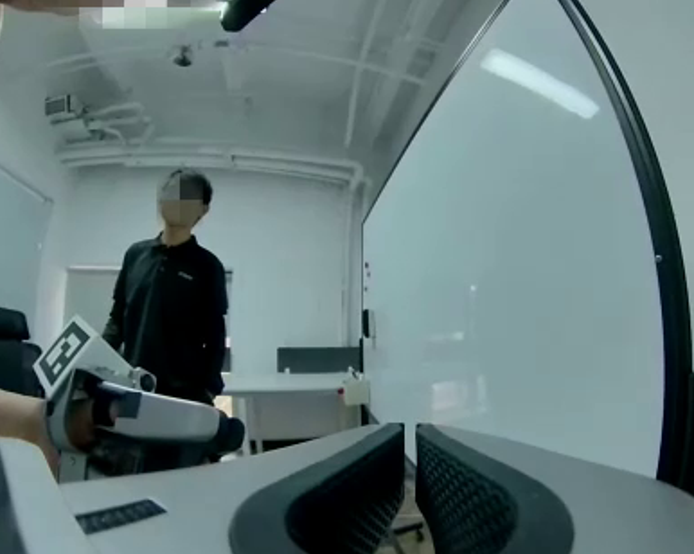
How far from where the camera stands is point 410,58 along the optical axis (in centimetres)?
201.4

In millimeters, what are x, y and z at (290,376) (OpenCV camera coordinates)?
(-567, 945, 2576)

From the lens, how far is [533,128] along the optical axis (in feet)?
0.916

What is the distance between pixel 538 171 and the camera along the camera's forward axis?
27.4 cm

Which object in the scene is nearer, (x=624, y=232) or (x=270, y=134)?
(x=624, y=232)

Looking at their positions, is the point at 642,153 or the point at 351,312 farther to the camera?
the point at 351,312

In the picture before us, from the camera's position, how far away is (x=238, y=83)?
265.0 cm

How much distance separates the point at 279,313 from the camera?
284.9cm

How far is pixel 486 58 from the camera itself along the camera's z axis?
0.373 metres

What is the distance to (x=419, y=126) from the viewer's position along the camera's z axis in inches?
26.76

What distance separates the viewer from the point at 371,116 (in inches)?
112.75

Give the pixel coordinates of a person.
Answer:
(169,312)

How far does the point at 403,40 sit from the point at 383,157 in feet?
5.061

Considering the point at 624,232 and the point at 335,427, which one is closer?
the point at 624,232

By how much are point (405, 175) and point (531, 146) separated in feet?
1.707

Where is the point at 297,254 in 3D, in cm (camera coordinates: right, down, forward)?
(-53.5, -24.2, 300.2)

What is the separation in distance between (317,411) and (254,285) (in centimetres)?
145.8

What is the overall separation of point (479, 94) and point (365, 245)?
3.062ft
